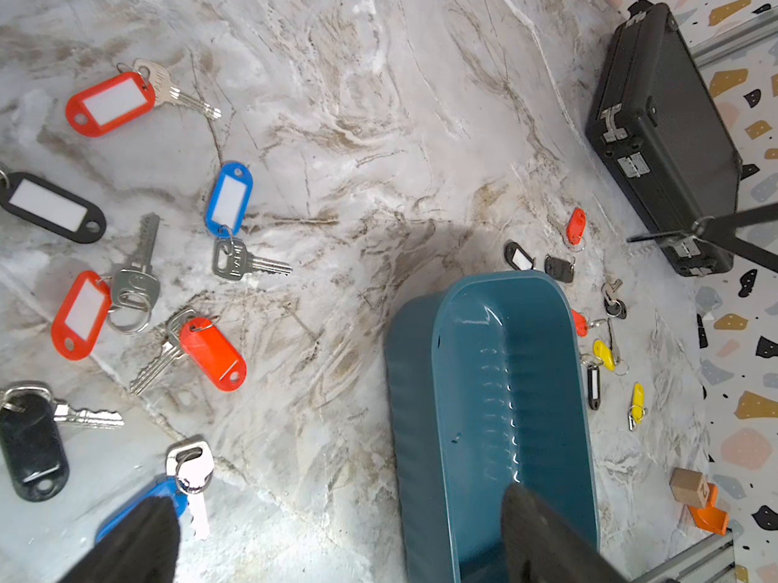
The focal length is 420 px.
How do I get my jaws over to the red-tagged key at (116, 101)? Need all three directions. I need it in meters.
left by 0.125 metres, then up by 0.066 metres, then forward by 0.185 metres
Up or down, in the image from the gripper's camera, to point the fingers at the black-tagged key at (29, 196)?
up
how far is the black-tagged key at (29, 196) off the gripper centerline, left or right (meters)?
left by 0.154 metres
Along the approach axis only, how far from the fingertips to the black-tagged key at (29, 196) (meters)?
0.138 metres
